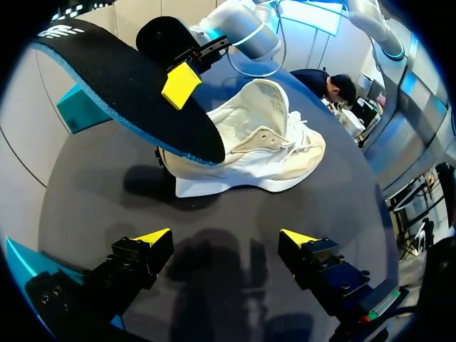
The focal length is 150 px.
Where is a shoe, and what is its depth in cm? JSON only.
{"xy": [263, 146], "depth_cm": 16.7}
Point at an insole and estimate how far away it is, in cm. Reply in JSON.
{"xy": [121, 86], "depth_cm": 5.7}
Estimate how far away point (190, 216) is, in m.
0.211
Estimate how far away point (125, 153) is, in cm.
26.5
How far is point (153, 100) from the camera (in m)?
0.080
